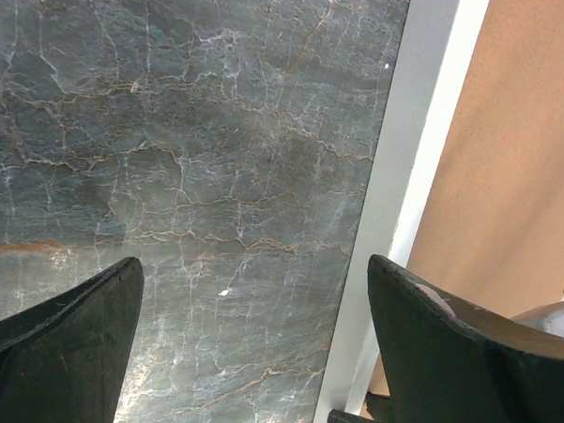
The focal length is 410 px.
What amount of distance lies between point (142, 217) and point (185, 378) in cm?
10.3

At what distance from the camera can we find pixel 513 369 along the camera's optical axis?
0.217ft

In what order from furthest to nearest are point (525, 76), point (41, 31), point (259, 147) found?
point (525, 76) → point (259, 147) → point (41, 31)

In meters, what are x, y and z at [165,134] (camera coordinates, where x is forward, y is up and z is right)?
(0.145, 0.028, -0.042)

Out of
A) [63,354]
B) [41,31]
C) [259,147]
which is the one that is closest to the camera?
[63,354]

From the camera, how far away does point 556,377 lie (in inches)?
2.24

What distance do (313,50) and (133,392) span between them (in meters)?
0.179

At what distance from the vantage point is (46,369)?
7.8 cm

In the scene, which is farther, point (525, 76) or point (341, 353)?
point (341, 353)

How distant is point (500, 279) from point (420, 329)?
0.295 meters

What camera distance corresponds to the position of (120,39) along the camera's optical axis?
0.405 ft

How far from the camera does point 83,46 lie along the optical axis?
0.118 m

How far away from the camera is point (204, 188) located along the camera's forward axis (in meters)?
0.165

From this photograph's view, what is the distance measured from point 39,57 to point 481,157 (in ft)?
0.780

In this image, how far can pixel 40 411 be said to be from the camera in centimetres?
7.6

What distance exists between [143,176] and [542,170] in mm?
283

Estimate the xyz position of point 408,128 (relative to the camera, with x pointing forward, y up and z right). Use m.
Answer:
(0.196, 0.040, 0.060)

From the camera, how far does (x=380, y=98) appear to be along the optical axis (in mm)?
197

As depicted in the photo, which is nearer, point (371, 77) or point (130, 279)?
point (130, 279)

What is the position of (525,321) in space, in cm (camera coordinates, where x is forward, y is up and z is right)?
(16.3, -4.3, 9.5)

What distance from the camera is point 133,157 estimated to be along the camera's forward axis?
142 millimetres

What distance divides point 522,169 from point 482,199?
0.121ft

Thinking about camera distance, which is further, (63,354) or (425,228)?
(425,228)
